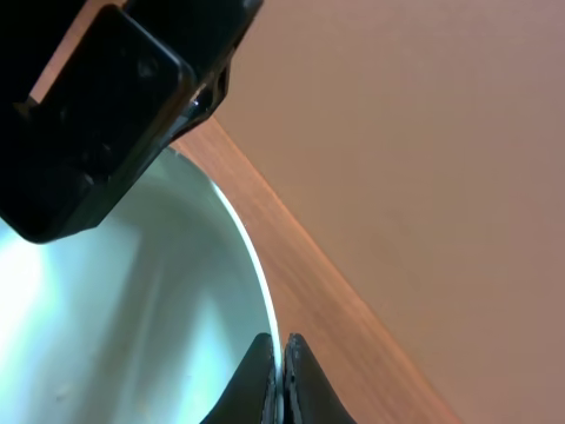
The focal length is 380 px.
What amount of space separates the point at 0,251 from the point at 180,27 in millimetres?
136

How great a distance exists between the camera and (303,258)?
20.00 inches

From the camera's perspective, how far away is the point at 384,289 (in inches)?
19.80

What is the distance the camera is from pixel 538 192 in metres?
0.374

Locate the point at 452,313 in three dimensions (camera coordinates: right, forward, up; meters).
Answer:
(0.204, 0.458, -0.122)

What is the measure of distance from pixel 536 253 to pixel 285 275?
27.0 centimetres

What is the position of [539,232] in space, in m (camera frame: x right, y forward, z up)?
(0.258, 0.383, -0.021)

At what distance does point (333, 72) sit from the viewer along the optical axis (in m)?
0.467

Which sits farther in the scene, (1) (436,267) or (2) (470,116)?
(1) (436,267)

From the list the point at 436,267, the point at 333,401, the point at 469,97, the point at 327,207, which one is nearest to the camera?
the point at 333,401

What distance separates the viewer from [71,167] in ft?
0.244

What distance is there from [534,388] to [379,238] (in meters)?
0.235

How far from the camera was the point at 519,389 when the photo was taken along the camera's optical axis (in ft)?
1.425

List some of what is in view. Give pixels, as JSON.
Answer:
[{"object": "aqua plate", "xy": [84, 306]}]

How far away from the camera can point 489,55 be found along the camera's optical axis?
366 mm

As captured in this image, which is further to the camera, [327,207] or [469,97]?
[327,207]

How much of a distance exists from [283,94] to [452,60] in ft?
0.710

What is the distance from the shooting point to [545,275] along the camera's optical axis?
0.389 meters
